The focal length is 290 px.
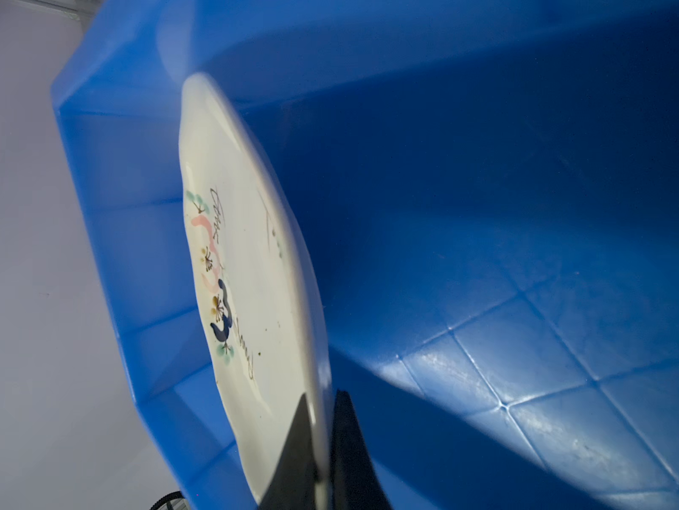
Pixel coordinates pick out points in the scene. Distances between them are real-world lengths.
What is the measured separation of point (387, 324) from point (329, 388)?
89mm

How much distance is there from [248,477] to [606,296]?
20.5 cm

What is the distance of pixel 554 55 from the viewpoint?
9.3cm

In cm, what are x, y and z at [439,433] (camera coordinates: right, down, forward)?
(5.3, 8.9, 16.0)

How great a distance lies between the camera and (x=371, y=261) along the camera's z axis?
0.521 ft

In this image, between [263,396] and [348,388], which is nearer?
[263,396]

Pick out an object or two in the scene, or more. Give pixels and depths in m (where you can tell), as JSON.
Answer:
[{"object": "blue plastic bin", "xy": [483, 221], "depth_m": 0.119}, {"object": "cream floral plate", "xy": [250, 287]}]

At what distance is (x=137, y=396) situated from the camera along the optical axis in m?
0.24

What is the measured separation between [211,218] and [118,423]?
677 mm

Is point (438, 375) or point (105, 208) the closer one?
point (438, 375)

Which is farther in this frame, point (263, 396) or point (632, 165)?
point (263, 396)

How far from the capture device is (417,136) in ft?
0.41

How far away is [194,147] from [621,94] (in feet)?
0.57

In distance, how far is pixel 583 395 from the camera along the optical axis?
114 millimetres

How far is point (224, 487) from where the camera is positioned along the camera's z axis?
184mm

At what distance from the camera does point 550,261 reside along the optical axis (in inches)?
4.29

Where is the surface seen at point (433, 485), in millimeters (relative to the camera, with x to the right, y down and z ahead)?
(52, 123, 171)

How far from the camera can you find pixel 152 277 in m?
0.23
